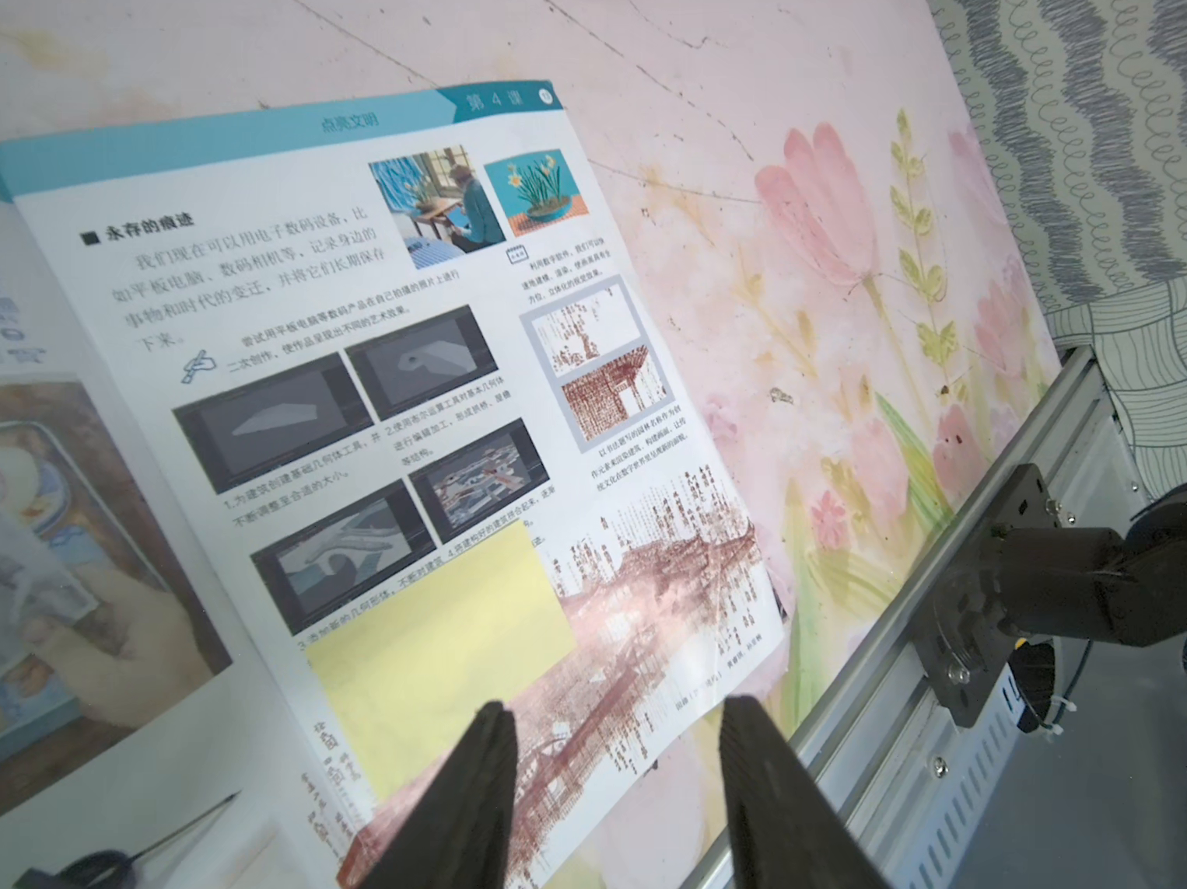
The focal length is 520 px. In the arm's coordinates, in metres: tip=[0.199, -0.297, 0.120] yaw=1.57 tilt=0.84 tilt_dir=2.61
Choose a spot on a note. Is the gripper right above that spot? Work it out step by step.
Note: pixel (441, 647)
Where the gripper would land: (479, 654)
Error right in the picture ≈ -0.013 m
Error up in the picture ≈ 0.003 m
Picture right, in the arm's axes = (cos(yaw), sin(yaw)) = (cos(1.57), sin(1.57)) = (0.001, 1.000)
Picture up, in the arm's axes = (-sin(yaw), cos(yaw)) = (-1.000, 0.001)
Move = error right × picture right + error up × picture up = -0.013 × (0.001, 1.000) + 0.003 × (-1.000, 0.001) = (-0.003, -0.013) m
Goal = tip + move = (0.199, -0.297) + (-0.003, -0.013) = (0.196, -0.310) m
Length of the move = √((-0.003)² + (-0.013)²) = 0.013 m
Lined up (within 0.02 m)? 0.013 < 0.02, so yes
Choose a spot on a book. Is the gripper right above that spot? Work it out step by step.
Book: pixel (336, 318)
Where the gripper would land: (479, 654)
Error right in the picture ≈ -0.055 m
Error up in the picture ≈ 0.102 m
Picture right, in the arm's axes = (cos(yaw), sin(yaw)) = (cos(1.57), sin(1.57)) = (0.001, 1.000)
Picture up, in the arm's axes = (-sin(yaw), cos(yaw)) = (-1.000, 0.001)
Move = error right × picture right + error up × picture up = -0.055 × (0.001, 1.000) + 0.102 × (-1.000, 0.001) = (-0.102, -0.055) m
Goal = tip + move = (0.199, -0.297) + (-0.102, -0.055) = (0.097, -0.352) m
Length of the move = √((-0.102)² + (-0.055)²) = 0.116 m
Lined up (within 0.02 m)? 0.116 ≥ 0.02, so no
